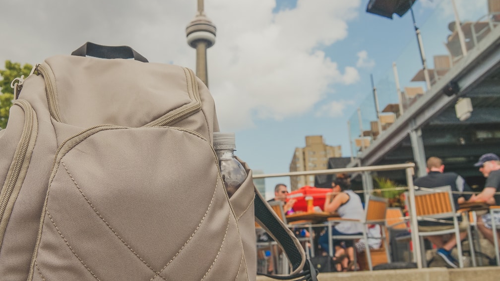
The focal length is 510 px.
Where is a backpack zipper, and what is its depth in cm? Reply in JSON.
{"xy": [1, 208], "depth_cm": 55.1}
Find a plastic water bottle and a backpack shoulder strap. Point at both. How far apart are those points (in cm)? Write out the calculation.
Plastic water bottle: pixel (228, 161), depth ≈ 67.2 cm
Backpack shoulder strap: pixel (288, 250), depth ≈ 75.0 cm
Difference in the image plane ≈ 16.4 cm
Depth difference = 75.0 - 67.2 = 7.8 cm
Distance = √(difference in the image plane² + depth difference²) = √(16.4² + 7.8²) = 18.2 cm
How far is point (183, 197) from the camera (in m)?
0.544
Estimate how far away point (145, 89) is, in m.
0.659
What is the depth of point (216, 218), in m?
0.569
